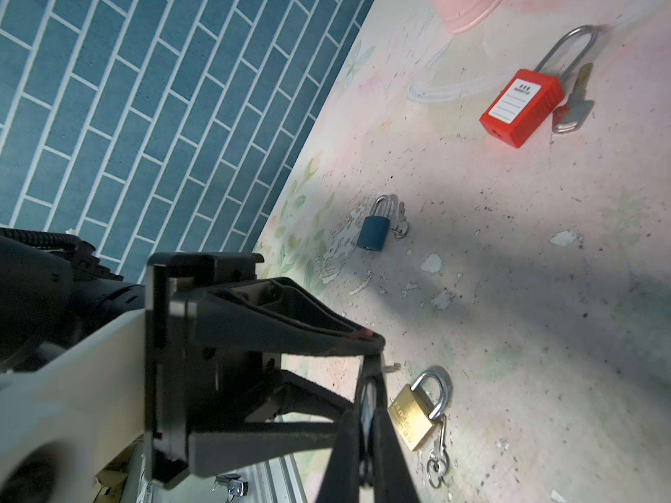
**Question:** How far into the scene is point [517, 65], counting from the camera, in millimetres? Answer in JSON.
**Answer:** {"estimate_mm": 249}

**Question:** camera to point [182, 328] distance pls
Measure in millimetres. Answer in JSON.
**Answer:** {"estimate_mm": 124}

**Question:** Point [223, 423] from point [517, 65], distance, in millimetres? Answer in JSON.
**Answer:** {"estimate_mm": 338}

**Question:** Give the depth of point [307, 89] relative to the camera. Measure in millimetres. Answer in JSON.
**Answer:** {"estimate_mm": 676}

